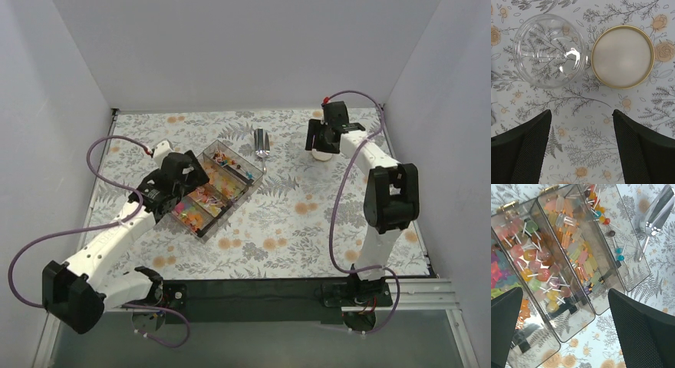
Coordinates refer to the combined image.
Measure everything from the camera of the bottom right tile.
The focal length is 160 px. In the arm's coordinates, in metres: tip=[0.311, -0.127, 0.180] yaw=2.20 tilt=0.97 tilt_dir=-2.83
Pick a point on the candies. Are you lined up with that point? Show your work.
Candies: at (536, 262)
Where the gripper would land if lowered vertically: (530, 283)
Gap right in the image ≈ 0.010 m
Gap up in the image ≈ 0.038 m
Image right, in the arm's axes = (cos(yaw), sin(yaw)) = (cos(2.20), sin(2.20)) = (-0.589, 0.808)
Image up, in the arm's axes = (-sin(yaw), cos(yaw)) = (-0.808, -0.589)
Move = gap right * image right + gap up * image up = 0.010 * (-0.589, 0.808) + 0.038 * (-0.808, -0.589) = (-0.037, -0.014) m
Goal = tip + move = (0.311, -0.127) + (-0.037, -0.014) = (0.274, -0.141) m
Distance to move = sqrt((-0.037)^2 + (-0.014)^2) = 0.040 m
Lined up (within 0.02 m)? 0.040 >= 0.02, so no
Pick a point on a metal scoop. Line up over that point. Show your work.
Metal scoop: at (657, 213)
Where the gripper would land if lowered vertically: (530, 283)
Gap right in the image ≈ 0.279 m
Gap up in the image ≈ 0.162 m
Image right, in the arm's axes = (cos(yaw), sin(yaw)) = (cos(2.20), sin(2.20)) = (-0.589, 0.808)
Image up, in the arm's axes = (-sin(yaw), cos(yaw)) = (-0.808, -0.589)
Move = gap right * image right + gap up * image up = 0.279 * (-0.589, 0.808) + 0.162 * (-0.808, -0.589) = (-0.295, 0.130) m
Goal = tip + move = (0.311, -0.127) + (-0.295, 0.130) = (0.016, 0.003) m
Distance to move = sqrt((-0.295)^2 + 0.130^2) = 0.322 m
Lined up before the move (within 0.02 m)? 0.322 >= 0.02, so no
